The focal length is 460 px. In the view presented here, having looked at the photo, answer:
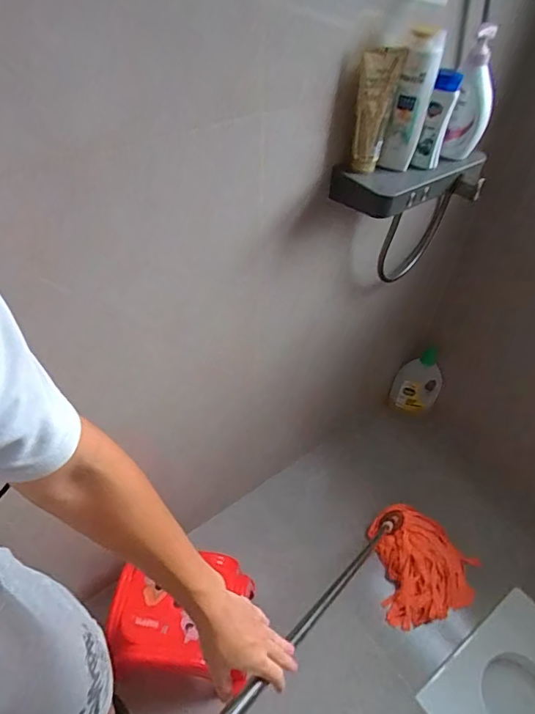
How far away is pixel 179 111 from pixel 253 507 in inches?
51.85

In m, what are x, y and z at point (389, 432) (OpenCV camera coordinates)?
(0.475, 0.295, 1.786)

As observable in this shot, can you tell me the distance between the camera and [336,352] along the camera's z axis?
4.663 feet

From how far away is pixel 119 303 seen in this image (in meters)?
1.346

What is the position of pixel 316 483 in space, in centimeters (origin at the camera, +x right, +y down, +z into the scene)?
(17.2, 44.6, 161.7)

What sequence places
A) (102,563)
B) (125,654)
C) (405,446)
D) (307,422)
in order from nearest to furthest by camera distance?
(125,654)
(102,563)
(307,422)
(405,446)

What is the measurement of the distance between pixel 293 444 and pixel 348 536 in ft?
1.171

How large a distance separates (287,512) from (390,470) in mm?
455

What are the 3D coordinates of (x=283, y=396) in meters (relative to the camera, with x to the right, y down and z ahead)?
(0.056, 0.136, 1.563)

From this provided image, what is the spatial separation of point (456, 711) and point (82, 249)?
1.544 metres

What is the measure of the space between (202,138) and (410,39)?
0.372 meters

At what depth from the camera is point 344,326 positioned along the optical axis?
4.307 ft

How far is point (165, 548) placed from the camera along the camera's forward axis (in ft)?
1.435

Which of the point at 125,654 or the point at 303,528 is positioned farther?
the point at 303,528

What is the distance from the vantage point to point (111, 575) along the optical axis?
1277 millimetres

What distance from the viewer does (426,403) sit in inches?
66.96

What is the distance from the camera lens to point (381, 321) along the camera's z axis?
1656mm

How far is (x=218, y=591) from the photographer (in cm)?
50.1

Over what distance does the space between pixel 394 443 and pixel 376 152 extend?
4.011 feet

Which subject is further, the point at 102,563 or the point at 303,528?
the point at 303,528

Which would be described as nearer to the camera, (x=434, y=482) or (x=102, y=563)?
(x=102, y=563)

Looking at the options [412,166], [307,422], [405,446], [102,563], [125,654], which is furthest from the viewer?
[405,446]

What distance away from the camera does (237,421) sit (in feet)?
5.366
